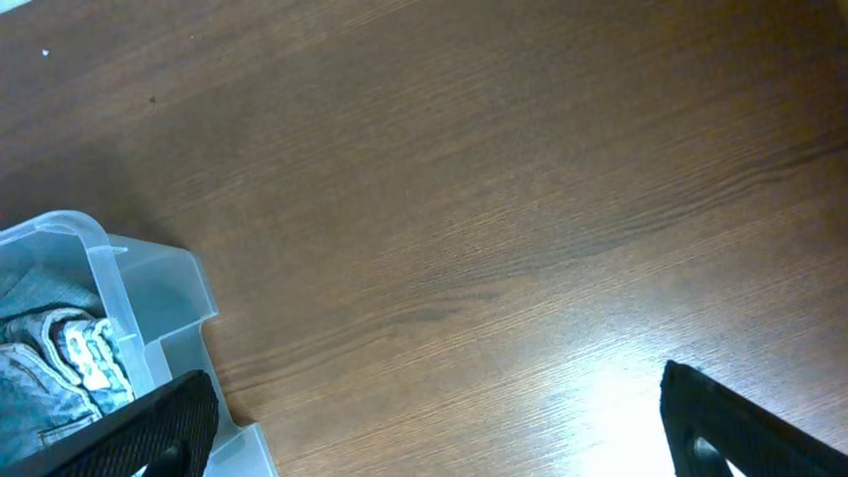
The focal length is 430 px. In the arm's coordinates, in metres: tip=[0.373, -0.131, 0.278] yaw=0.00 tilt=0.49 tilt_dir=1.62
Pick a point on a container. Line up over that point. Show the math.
Container: pixel (146, 276)
Going straight down, the gripper lands at: (429, 297)
Error right in the picture: about -0.194 m
Error up in the picture: about 0.019 m
Picture right, in the arm's axes = (cos(yaw), sin(yaw)) = (cos(0.00), sin(0.00)) = (1.000, 0.000)
Picture up, in the arm's axes = (-sin(yaw), cos(yaw)) = (0.000, 1.000)
Move = error right * picture right + error up * picture up = -0.194 * (1.000, 0.000) + 0.019 * (0.000, 1.000) = (-0.194, 0.019) m
Target = tip + move = (0.373, -0.131) + (-0.194, 0.019) = (0.179, -0.112) m
Distance to move = sqrt((-0.194)^2 + 0.019^2) = 0.195 m
Already lined up (within 0.02 m)? 0.195 >= 0.02, so no
